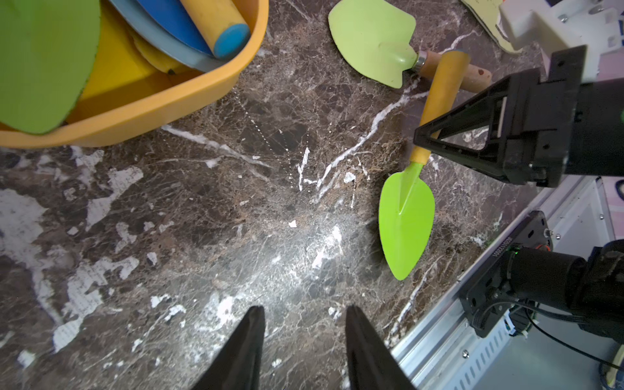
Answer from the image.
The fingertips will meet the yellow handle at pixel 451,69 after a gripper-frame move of 5.5 inches to the right, 3.7 inches up and 6.8 inches forward.
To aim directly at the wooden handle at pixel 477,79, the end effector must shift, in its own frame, up.
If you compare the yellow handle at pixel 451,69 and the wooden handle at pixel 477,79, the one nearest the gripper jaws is the yellow handle.
